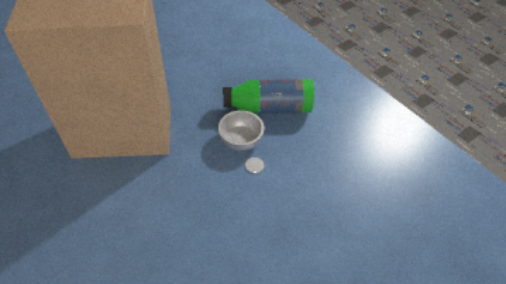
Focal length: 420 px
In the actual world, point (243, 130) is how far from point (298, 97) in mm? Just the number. 91
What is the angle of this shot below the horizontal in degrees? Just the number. 51
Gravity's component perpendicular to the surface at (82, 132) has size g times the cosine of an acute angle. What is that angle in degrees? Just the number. 90
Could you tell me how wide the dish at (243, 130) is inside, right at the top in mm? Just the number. 57
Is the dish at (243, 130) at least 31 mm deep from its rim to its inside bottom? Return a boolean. false
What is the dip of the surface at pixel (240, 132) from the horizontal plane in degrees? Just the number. 2
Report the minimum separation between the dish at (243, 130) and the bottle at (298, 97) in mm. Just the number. 7
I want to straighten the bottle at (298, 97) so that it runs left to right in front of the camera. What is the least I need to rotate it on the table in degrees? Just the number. 3
